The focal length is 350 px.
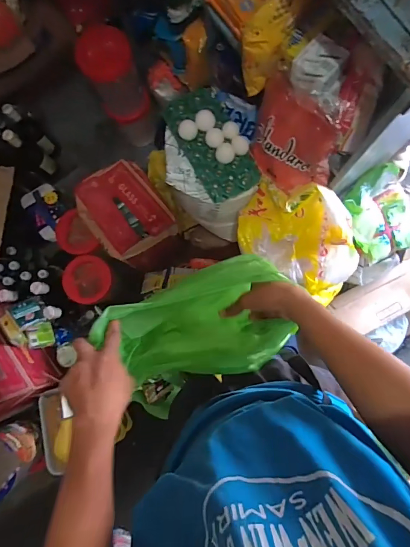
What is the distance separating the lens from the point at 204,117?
0.83 metres

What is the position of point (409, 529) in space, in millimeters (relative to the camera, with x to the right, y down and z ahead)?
(127, 158, 216)

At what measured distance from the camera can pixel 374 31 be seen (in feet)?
1.57

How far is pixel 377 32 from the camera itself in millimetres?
481

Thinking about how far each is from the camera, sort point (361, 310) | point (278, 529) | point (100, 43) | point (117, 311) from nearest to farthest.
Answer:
point (278, 529), point (117, 311), point (100, 43), point (361, 310)

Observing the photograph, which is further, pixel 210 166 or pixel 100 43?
pixel 100 43

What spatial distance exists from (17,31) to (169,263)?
0.76 meters

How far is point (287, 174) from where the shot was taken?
85.2 cm

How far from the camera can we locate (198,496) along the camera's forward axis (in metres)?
0.33

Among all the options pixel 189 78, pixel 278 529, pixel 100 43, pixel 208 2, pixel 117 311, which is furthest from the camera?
pixel 189 78

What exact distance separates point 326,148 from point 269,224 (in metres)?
0.24

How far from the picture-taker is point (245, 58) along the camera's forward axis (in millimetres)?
756

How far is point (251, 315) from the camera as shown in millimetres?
558

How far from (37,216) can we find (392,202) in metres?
1.22

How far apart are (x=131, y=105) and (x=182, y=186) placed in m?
0.51

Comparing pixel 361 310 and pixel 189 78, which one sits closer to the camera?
pixel 189 78

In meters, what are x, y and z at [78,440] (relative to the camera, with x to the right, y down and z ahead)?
(-0.135, 0.179, 0.384)

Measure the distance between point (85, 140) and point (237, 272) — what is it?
3.855 ft

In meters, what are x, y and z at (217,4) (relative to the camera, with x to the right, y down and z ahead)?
(0.032, -0.650, 0.816)

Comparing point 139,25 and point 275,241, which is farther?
point 139,25

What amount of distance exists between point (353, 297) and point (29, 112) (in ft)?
4.71

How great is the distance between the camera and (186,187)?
2.958 feet

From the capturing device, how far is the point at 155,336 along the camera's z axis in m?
0.61
